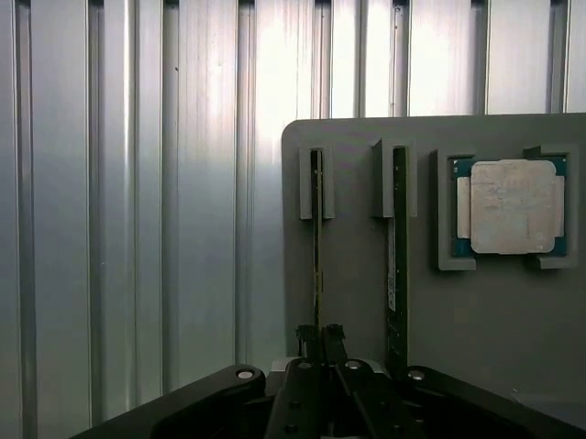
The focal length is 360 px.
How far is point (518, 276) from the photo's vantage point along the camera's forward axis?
17.7 centimetres

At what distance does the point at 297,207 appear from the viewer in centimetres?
18.2

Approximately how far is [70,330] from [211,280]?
0.08 meters

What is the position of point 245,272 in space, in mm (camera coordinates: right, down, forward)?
(-25, 28, 190)

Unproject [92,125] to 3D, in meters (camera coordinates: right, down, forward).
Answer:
(-0.108, -0.051, 0.192)

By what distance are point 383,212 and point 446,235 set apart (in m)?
0.04

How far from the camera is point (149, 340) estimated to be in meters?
0.19

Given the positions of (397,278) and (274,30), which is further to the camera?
(274,30)

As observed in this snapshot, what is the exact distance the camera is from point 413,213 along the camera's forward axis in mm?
157

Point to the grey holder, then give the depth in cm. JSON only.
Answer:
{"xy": [357, 292], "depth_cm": 18.1}

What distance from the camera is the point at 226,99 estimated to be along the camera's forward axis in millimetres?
190

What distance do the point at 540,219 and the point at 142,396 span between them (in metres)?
0.22

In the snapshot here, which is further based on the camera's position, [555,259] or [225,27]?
[225,27]

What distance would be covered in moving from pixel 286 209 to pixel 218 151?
0.05 m

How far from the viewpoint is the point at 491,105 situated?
18.3cm

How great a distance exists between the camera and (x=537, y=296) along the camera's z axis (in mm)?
177

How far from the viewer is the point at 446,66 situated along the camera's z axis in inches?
7.27
